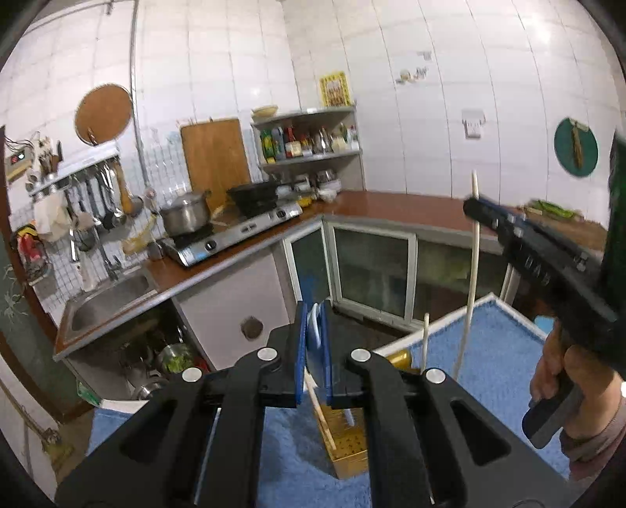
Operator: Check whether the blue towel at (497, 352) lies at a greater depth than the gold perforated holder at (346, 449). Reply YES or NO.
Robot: YES
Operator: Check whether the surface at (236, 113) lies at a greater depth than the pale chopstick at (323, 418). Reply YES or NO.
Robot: YES
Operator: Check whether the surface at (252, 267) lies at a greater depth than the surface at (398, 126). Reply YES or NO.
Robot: NO
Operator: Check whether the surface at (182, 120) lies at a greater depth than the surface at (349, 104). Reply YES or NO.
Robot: NO
